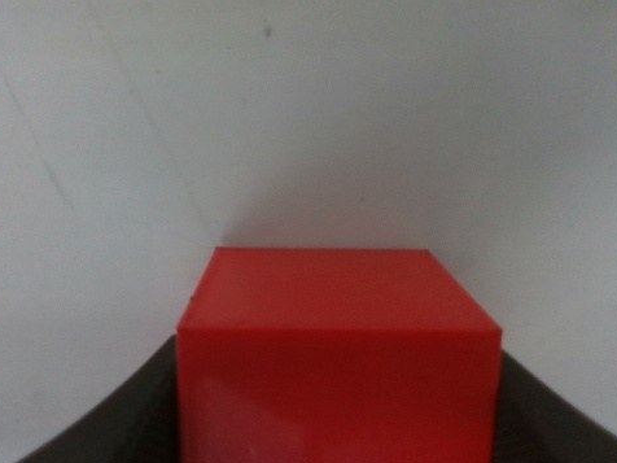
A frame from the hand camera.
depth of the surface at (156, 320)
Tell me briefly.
Estimated at 5.3 inches.
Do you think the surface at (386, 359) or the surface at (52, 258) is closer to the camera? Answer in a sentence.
The surface at (386, 359) is closer.
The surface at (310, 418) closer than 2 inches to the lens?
Nope
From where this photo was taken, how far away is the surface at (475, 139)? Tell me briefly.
Estimated at 5.3 inches.
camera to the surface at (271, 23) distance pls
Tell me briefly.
Looks like 5.0 inches.
